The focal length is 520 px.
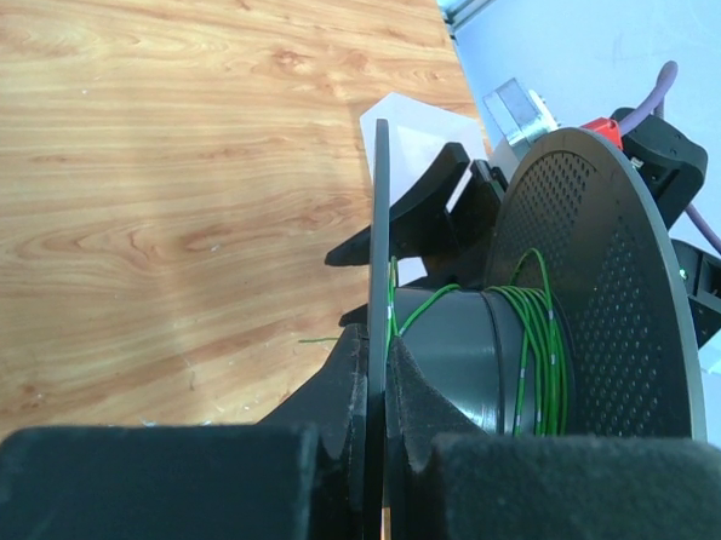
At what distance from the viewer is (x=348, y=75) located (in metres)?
0.66

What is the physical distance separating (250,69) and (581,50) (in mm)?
528

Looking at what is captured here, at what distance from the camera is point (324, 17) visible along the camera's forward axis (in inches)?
25.91

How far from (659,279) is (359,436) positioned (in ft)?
0.26

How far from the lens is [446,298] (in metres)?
0.17

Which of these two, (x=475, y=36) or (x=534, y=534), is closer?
(x=534, y=534)

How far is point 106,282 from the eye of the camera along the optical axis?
1.325 feet

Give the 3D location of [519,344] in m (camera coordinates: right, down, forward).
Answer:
(0.049, 0.023, 0.158)

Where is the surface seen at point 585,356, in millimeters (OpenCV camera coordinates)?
(62, 24, 142)

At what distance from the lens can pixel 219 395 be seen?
43.5cm

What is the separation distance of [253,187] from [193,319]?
14.8cm

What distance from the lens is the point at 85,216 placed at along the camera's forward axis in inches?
16.06

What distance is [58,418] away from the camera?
0.36m

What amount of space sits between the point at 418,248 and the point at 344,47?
395 millimetres

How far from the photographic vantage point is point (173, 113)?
483 mm

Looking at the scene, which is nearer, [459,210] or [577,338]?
[577,338]

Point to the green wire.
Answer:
[534,344]
